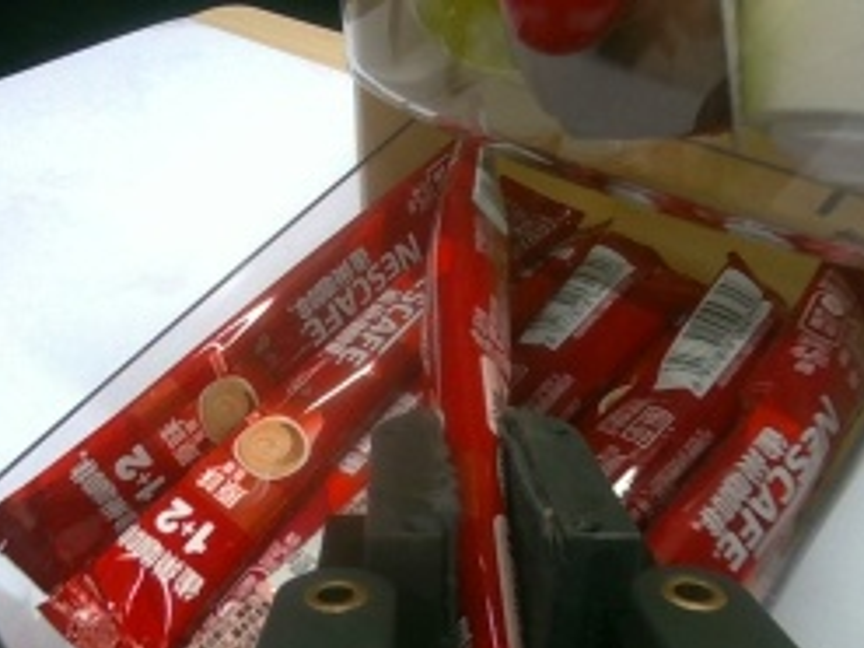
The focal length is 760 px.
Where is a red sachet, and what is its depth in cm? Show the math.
Position in the image: (725, 527)
Edge pixels: (749, 408), (831, 462)
Apparent span = √((831 - 749)² + (462 - 408)²) = 98 px
True span ≈ 1.7 cm
Distance = focal length × true span / apparent span = 760 × 1.7 / 98 = 13.2 cm
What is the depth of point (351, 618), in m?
0.067
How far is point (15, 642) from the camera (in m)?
0.137
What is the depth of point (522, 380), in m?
0.156
